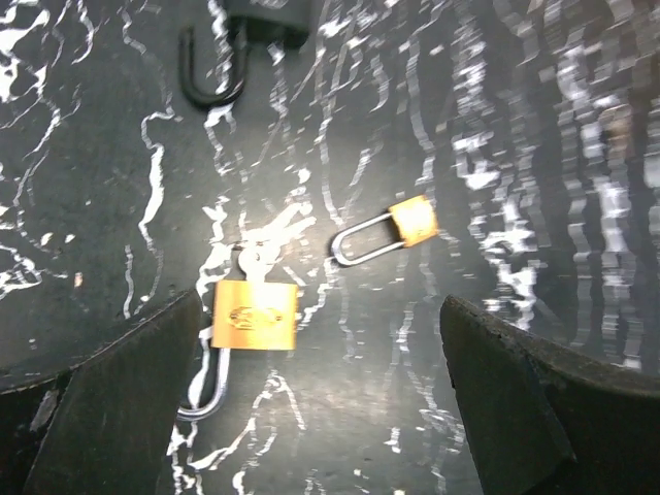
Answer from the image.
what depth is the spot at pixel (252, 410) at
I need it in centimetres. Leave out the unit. 24.4
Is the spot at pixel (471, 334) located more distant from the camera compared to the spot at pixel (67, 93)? No
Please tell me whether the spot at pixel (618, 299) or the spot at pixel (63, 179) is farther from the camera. spot at pixel (618, 299)
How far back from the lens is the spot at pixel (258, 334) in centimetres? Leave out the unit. 23.4
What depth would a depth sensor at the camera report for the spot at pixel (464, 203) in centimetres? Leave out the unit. 29.8
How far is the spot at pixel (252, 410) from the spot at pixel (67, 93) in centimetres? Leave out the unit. 21.7
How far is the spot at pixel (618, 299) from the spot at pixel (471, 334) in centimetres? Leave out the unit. 29.3
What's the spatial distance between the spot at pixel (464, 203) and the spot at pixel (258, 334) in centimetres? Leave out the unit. 17.7
